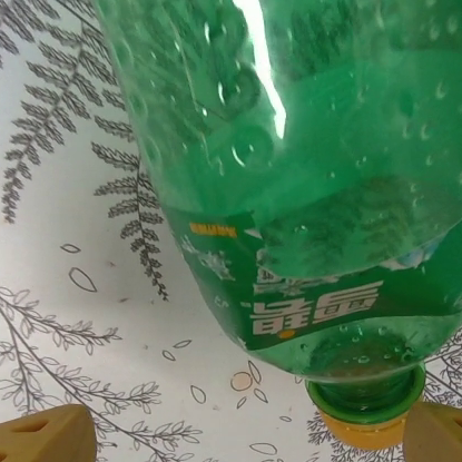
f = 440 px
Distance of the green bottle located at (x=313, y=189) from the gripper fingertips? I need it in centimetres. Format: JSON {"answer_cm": 5.7}
